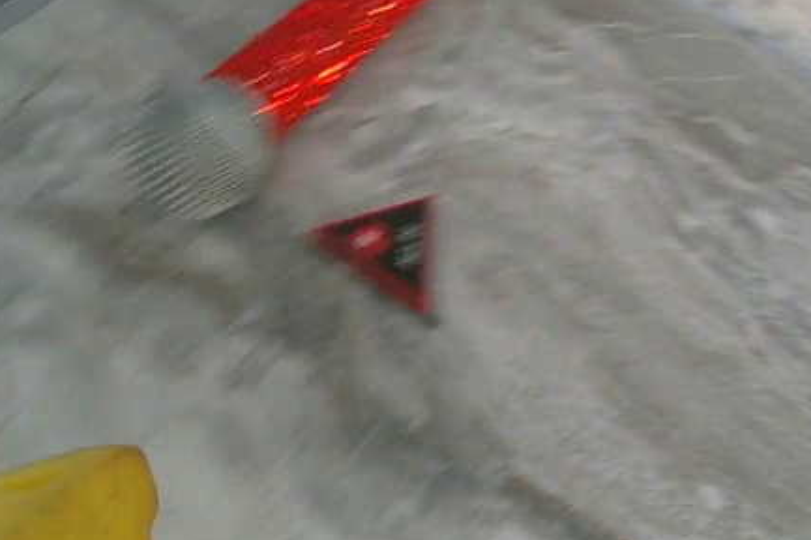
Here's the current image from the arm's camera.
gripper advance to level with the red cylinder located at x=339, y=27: 27.0 centimeters
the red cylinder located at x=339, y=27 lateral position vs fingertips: Left: 8.1 centimeters
